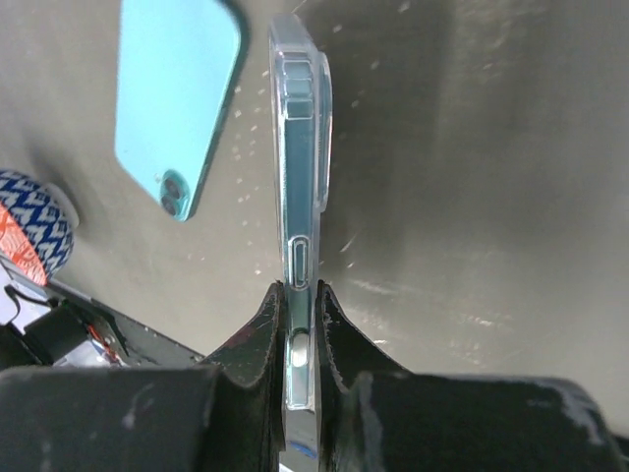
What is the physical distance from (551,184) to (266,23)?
123 millimetres

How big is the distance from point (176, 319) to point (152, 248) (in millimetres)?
87

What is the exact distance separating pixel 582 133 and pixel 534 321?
0.253 ft

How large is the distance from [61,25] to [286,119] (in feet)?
0.769

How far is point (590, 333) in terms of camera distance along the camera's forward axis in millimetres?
144

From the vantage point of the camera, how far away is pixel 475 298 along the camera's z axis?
0.165 meters

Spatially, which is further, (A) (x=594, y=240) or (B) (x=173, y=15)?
(B) (x=173, y=15)

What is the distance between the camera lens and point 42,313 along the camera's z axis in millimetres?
622

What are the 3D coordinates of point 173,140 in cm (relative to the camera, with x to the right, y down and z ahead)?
(-8.0, -5.6, 21.7)

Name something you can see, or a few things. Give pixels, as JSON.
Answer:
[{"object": "clear phone case", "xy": [300, 177]}]

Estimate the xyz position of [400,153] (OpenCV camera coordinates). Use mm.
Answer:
(34, -33, 151)

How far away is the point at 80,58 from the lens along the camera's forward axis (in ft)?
0.783

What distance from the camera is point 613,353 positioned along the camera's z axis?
0.143 metres

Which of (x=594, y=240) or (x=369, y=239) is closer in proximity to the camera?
(x=594, y=240)

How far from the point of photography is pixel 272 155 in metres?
0.190

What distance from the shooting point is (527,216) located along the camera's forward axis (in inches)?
5.33

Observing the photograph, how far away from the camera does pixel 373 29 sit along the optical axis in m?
0.132

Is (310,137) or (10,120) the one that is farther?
(10,120)
